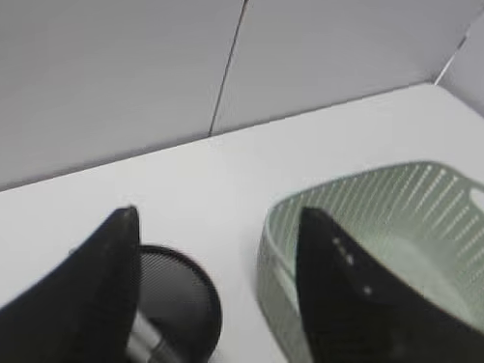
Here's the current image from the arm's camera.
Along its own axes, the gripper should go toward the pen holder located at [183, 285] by 0.018 m left and 0.117 m down.
